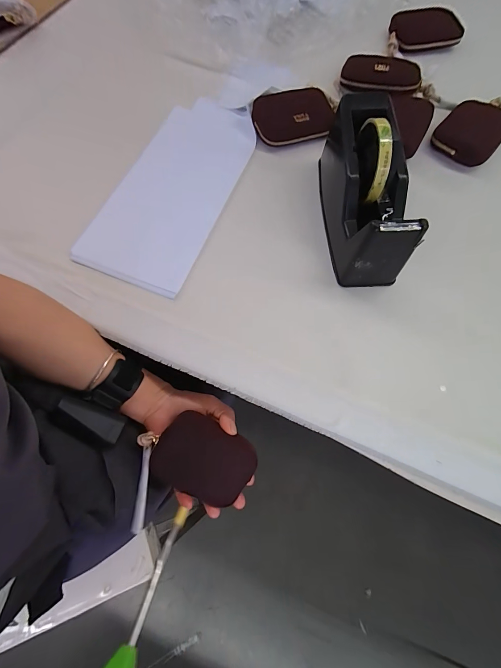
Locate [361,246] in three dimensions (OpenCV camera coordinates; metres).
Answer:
(0.112, -0.089, 0.295)

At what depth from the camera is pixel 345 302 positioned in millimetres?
348

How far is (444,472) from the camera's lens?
0.925 feet

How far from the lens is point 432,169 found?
0.40 meters

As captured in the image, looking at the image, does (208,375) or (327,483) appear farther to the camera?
(327,483)

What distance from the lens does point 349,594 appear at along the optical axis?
0.87m

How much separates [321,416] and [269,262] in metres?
0.20

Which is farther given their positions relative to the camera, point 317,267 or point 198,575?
point 198,575

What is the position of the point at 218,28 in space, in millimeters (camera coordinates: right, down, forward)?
(-51, -501, 484)

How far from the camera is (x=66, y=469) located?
1.033ft

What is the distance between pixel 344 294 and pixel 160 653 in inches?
44.12

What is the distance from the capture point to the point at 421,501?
0.93 metres

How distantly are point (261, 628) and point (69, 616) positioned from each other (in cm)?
71.0

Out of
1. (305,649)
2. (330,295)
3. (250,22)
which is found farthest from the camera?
(305,649)

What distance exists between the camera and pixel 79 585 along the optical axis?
0.42 m

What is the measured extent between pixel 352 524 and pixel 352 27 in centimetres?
124.2

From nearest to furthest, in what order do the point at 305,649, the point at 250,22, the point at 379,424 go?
the point at 379,424, the point at 250,22, the point at 305,649

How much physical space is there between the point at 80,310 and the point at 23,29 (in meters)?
0.50

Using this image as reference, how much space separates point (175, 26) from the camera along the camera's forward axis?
50.7 centimetres

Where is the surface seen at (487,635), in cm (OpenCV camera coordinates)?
(66.4, 84.1, 81.3)

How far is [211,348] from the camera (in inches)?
13.04

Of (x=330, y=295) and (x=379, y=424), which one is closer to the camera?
(x=379, y=424)

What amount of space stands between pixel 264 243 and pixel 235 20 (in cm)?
40.1
